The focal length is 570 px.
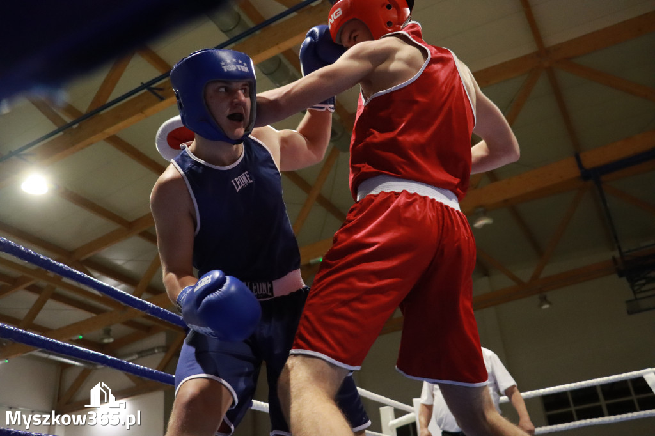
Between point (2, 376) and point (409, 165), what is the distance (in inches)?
470

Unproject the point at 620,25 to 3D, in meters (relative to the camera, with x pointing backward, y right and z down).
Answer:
(-5.98, 3.07, -2.02)

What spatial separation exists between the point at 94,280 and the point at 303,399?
1.08m

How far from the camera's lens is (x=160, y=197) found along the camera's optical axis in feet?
4.89

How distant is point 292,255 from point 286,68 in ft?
15.4

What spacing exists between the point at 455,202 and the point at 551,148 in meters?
7.11

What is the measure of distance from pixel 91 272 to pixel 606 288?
867 centimetres

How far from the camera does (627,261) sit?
22.9ft

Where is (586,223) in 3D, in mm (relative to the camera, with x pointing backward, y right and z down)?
(-9578, 4332, 91)

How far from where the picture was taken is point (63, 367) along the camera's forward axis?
1265 centimetres

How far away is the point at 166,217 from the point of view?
1.48 meters

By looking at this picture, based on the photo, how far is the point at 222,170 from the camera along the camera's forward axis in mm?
1549

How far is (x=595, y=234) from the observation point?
992 centimetres

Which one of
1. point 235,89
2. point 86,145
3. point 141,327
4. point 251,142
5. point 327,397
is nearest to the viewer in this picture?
point 327,397

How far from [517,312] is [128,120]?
7.63m

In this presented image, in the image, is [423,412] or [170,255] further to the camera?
[423,412]

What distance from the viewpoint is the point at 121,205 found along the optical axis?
26.5ft

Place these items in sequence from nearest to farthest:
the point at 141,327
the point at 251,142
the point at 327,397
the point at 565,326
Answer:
the point at 327,397 → the point at 251,142 → the point at 565,326 → the point at 141,327

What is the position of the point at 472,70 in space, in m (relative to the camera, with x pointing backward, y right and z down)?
(-6.64, 1.68, -1.72)

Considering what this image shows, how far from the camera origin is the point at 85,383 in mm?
12172

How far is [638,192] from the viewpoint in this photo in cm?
902

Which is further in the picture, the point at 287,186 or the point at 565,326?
the point at 565,326
